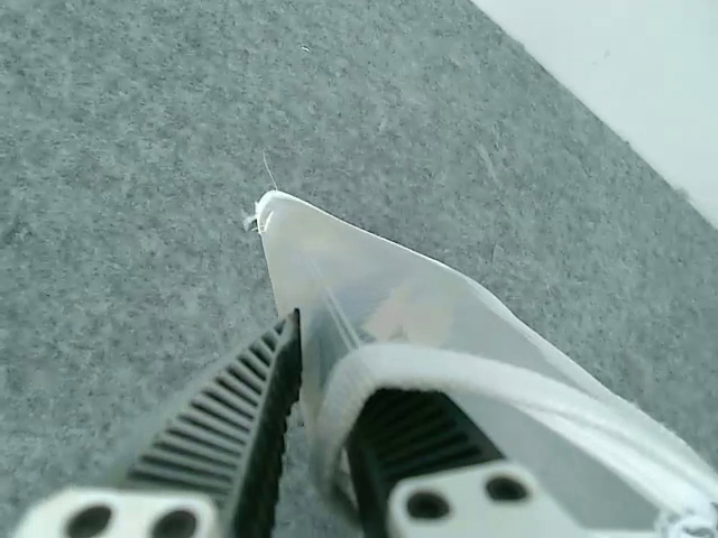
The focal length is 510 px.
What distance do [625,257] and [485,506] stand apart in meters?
0.375

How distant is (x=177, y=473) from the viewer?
0.277 feet

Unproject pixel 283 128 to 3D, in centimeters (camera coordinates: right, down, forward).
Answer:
(-4.6, -8.8, 30.6)

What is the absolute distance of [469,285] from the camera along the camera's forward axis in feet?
1.069

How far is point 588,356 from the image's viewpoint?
0.354m

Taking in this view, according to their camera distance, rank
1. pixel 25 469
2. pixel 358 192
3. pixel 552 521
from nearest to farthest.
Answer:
pixel 552 521 < pixel 25 469 < pixel 358 192

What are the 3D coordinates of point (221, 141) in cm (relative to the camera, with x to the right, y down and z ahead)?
(-7.8, -7.5, 28.8)

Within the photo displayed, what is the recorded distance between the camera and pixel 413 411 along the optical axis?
0.343ft

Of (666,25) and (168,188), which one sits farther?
(666,25)

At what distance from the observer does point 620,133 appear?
43.5 centimetres

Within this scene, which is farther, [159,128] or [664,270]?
[664,270]

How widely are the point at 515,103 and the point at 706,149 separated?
172mm

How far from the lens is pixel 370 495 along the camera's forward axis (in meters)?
0.090

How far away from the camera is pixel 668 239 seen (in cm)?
41.9

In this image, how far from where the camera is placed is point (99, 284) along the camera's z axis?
0.245 metres

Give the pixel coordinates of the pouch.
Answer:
[381,304]

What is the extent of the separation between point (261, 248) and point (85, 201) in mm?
89

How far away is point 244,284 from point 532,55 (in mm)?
308
